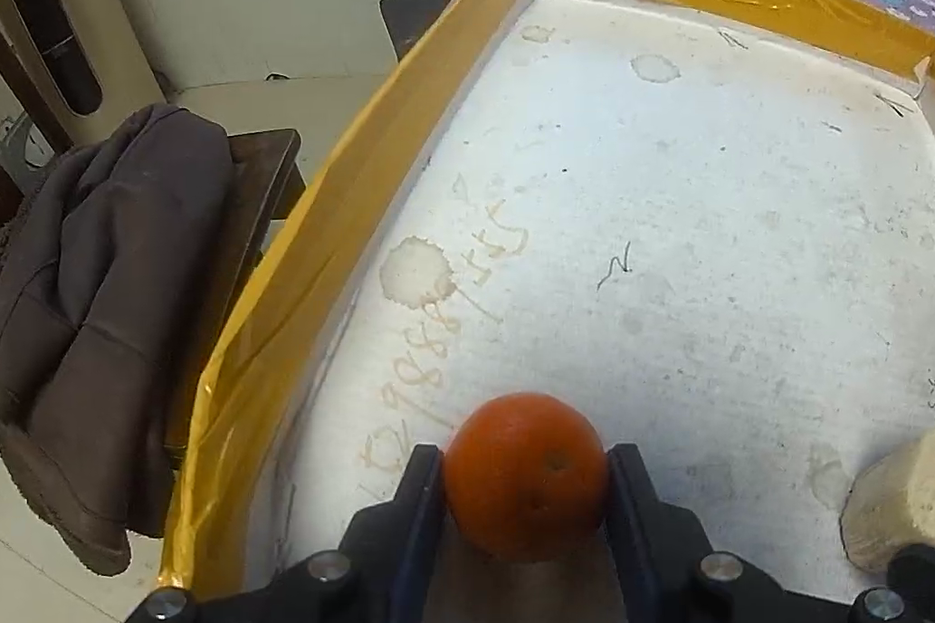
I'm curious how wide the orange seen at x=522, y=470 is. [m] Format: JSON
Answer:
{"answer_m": 0.03}
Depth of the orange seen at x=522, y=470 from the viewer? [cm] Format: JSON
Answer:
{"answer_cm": 10}
